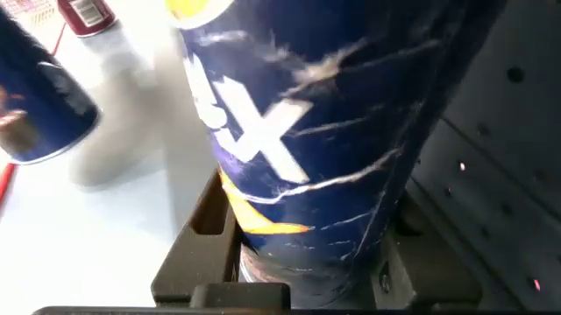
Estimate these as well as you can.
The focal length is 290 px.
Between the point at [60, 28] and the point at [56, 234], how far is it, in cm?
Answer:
42.0
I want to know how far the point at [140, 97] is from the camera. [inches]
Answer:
12.4
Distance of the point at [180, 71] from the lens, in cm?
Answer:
33.3
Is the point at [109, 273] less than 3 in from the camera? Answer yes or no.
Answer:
no
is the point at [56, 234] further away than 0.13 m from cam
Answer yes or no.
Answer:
yes
